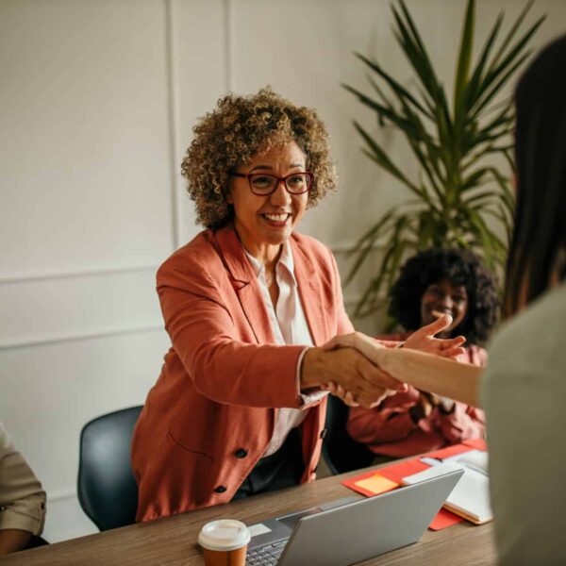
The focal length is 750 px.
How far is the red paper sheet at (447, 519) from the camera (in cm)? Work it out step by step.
Edges: (445, 509), (432, 531)
Actual size: about 5.6 cm
Apparent size = sqrt((445 - 432)^2 + (531 - 509)^2) = 26 px
Distance from the camera = focal length * actual size / apparent size = 750 * 5.6 / 26 = 161.5 cm
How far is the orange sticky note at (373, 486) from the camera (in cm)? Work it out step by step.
Edges: (353, 483), (399, 485)
Actual size: about 11.2 cm
Apparent size = sqrt((399 - 353)^2 + (485 - 483)^2) = 46 px
Distance from the camera = focal length * actual size / apparent size = 750 * 11.2 / 46 = 182.6 cm
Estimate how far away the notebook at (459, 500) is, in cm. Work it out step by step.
Edges: (402, 481), (488, 481)
Actual size: about 21.2 cm
Apparent size = 488 - 402 = 86 px
Distance from the camera = focal length * actual size / apparent size = 750 * 21.2 / 86 = 184.9 cm
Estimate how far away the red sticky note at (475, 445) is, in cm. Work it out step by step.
Edges: (462, 443), (486, 448)
Actual size: about 7.1 cm
Apparent size = sqrt((486 - 462)^2 + (448 - 443)^2) = 25 px
Distance from the camera = focal length * actual size / apparent size = 750 * 7.1 / 25 = 213.0 cm
